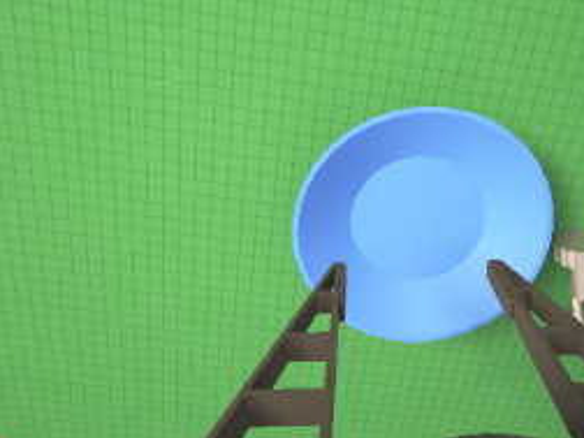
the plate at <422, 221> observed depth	24 centimetres
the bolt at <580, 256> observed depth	21 centimetres
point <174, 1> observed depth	22 centimetres
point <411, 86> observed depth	22 centimetres
